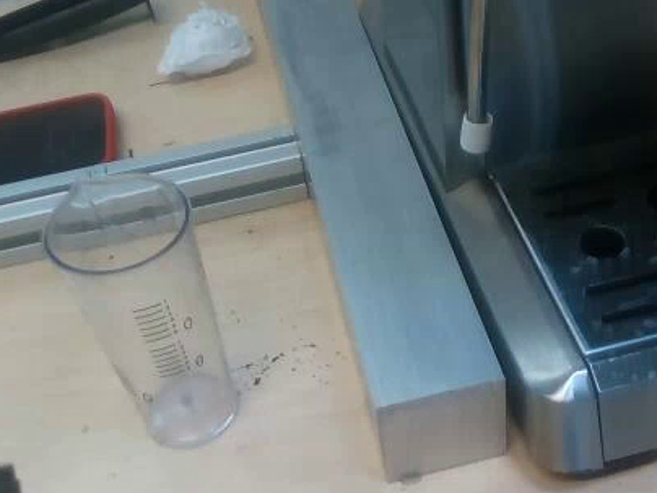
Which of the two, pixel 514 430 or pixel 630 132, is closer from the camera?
pixel 514 430

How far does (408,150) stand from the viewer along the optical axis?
0.470m

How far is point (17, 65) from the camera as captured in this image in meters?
0.661

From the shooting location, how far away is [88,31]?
2.233ft

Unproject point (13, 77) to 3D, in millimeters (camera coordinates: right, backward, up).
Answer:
(-199, -652, 107)

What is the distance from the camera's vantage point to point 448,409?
0.370 m

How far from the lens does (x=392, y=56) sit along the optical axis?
1.722 ft

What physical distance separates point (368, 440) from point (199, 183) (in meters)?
0.172

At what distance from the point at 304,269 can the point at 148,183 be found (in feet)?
0.437

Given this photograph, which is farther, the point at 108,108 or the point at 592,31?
the point at 108,108

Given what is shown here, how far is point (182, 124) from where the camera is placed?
0.595m

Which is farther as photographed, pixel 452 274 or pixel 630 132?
pixel 630 132

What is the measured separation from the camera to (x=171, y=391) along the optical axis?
1.306 ft

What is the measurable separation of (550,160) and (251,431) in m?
0.179

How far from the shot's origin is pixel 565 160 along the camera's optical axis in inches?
17.27

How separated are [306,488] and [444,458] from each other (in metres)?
0.058

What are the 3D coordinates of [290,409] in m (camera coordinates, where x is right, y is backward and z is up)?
(-0.017, -0.432, -0.072)

